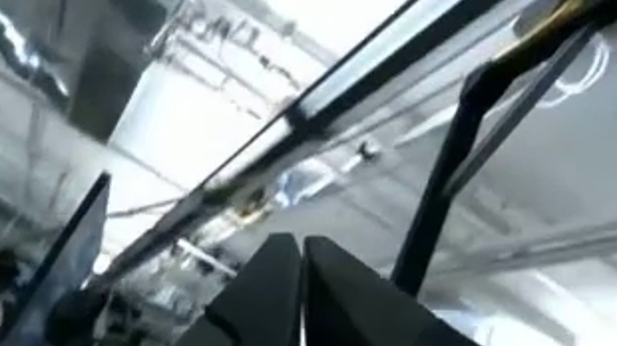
distance camera the surface at (323, 261)
Give it in millimeters. A rough figure will do. Don't use digits.
=> Ninety-three millimetres
In this picture, how far from the camera is the surface at (297, 303)? Give it in millimeters. A rough figure will do. Don't use digits.
=> Eighty millimetres
So how far away from us is the surface at (325, 307) in this picture? Give it in millimeters. A rough figure will do. Don't use digits.
=> Eighty-six millimetres
